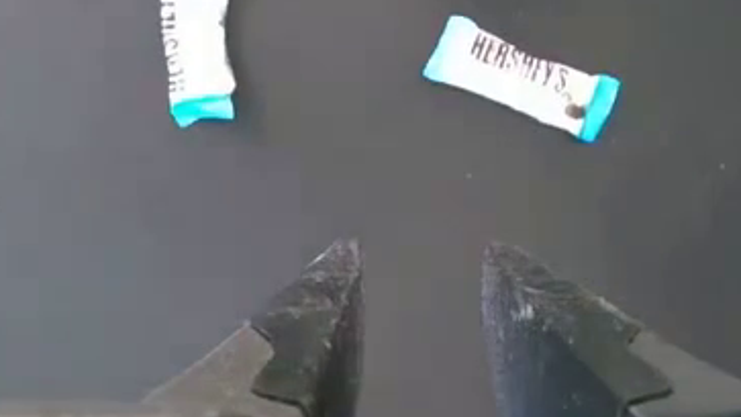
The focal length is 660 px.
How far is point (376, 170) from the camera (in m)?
0.330
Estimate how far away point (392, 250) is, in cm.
33.2
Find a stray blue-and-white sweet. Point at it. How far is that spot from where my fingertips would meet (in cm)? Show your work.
Where the fingertips would meet: pixel (431, 276), depth ≈ 11.0 cm
Stray blue-and-white sweet: pixel (566, 97), depth ≈ 33.6 cm
Ahead = object depth − fingertip depth = 33.6 − 11.0 = 22.6 cm
Right of the fingertips ≈ 9.0 cm
Down from the fingertips ≈ -5.2 cm
Total distance = √(ahead² + right² + down²) = √(22.6² + 9.0² + (-5.2)²) = 24.9 cm
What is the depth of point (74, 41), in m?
0.307
